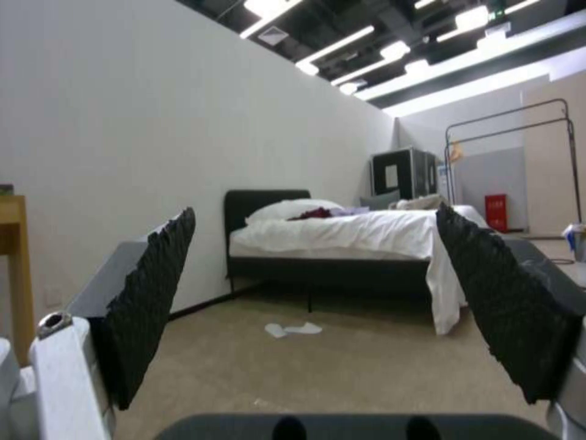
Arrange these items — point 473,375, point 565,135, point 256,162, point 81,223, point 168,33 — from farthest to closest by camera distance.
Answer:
1. point 565,135
2. point 256,162
3. point 168,33
4. point 81,223
5. point 473,375

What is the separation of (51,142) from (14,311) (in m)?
0.815

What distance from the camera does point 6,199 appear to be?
1383mm

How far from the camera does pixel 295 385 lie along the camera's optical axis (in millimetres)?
1373

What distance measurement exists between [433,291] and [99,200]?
7.434ft

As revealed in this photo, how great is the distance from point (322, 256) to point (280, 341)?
58.4 centimetres

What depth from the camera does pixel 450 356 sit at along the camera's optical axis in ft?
4.846

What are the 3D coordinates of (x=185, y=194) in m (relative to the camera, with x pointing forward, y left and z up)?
(2.634, 0.959, 0.178)

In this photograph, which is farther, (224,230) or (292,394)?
(224,230)

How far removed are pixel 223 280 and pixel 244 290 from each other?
266mm

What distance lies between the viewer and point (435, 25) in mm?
6373

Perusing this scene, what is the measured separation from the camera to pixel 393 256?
6.055 ft

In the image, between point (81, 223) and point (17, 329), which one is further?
point (81, 223)

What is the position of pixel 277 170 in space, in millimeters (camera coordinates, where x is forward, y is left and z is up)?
(3538, 194, 446)

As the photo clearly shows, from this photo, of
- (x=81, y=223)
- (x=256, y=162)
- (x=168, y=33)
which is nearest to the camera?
(x=81, y=223)

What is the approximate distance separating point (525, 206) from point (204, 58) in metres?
5.383

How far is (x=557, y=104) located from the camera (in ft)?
15.184

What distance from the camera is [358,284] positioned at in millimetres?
2053

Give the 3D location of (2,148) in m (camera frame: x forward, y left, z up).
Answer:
(1.742, 1.718, 0.319)

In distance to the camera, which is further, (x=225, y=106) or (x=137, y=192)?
(x=225, y=106)

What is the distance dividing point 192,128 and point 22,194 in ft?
4.201

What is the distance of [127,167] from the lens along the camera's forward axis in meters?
2.274

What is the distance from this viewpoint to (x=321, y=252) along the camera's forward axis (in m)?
2.209
